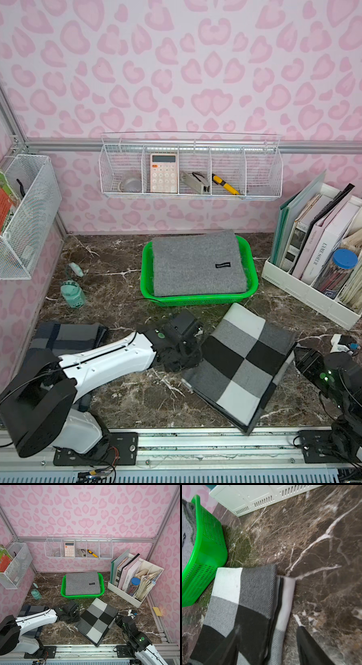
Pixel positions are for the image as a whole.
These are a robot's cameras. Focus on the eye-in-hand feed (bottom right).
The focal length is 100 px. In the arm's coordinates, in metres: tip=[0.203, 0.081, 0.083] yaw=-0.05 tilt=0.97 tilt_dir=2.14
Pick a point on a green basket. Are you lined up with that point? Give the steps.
Green basket: pixel (208, 547)
Spot straight below the gripper: (299, 623)
Offset right in the picture ≈ -0.191 m
Offset up in the picture ≈ 0.153 m
Picture right, in the arm's axes = (cos(yaw), sin(yaw)) = (cos(-0.05), sin(-0.05)) = (0.999, -0.050)
Picture up, in the arm's axes = (-sin(yaw), cos(yaw)) = (0.050, 0.999)
Move = offset right × picture right + offset up × picture up = -0.191 × (0.999, -0.050) + 0.153 × (0.050, 0.999) = (-0.183, 0.162) m
Target = tip + move = (0.203, 0.081) + (-0.183, 0.162) = (0.020, 0.243) m
Length of the move = √((-0.183)² + 0.162²) = 0.244 m
Lined up (within 0.02 m)? 0.244 ≥ 0.02, so no
